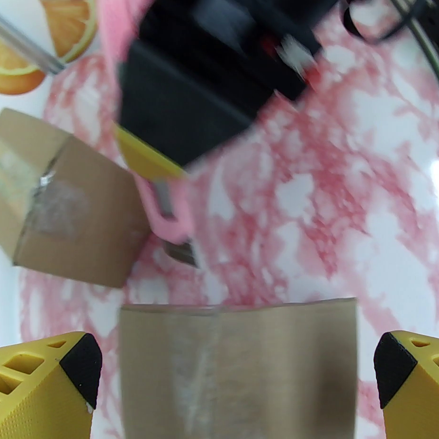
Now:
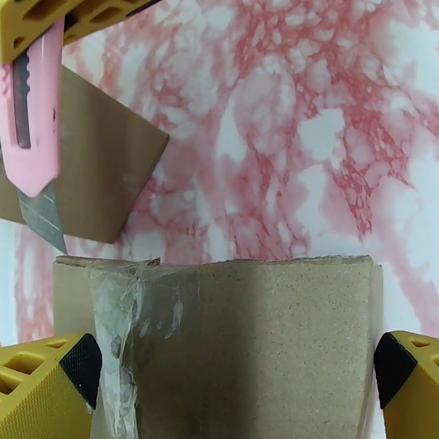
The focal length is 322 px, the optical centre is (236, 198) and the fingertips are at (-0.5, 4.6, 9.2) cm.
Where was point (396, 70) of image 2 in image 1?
[357, 137]
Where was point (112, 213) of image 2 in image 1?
[120, 262]
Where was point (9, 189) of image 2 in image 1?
[40, 246]
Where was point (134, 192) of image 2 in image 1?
[138, 245]
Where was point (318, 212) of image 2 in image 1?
[294, 259]
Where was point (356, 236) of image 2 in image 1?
[325, 276]
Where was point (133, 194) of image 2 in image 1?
[137, 246]
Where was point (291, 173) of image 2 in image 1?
[271, 228]
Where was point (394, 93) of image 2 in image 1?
[355, 158]
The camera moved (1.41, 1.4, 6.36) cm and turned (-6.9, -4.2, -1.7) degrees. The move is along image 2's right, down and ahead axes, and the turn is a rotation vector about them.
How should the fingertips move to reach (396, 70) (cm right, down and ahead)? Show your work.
In image 1: (357, 137)
Lens distortion: too large to triangulate
Estimated depth ≈ 23.8 cm
Right of the camera ≈ 14.1 cm
Down from the camera ≈ -11.3 cm
From the fingertips = (right, down, depth) − fingertips = (14.1, -11.3, 23.8) − (-0.5, 4.6, 9.2) = (14.6, -15.9, 14.6) cm
Is that point where the fingertips would close? no
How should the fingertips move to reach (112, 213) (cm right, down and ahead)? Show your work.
In image 1: (120, 262)
Lens distortion: small
With the camera's turn undone = (120, 262) rotated by (6.9, 4.2, 1.7) degrees = (146, 218)
Disparity in x = 146 − 112 = 34 px
Pixels from centre = 146 − 236 = -90 px
Depth = (focal length × move right − pixels from centre × move ahead) / disparity = (322 × 1.41 − (-90) × 6.36) / 34 = (454.02 − (-572.4)) / 34 = 1026.42 / 34 = 30.2 cm
Right of the camera ≈ -12.3 cm
Down from the camera ≈ 1.5 cm
From the fingertips = (right, down, depth) − fingertips = (-12.3, 1.5, 30.2) − (-0.5, 4.6, 9.2) = (-11.8, -3.1, 21.0) cm
Is that point where the fingertips would close? no
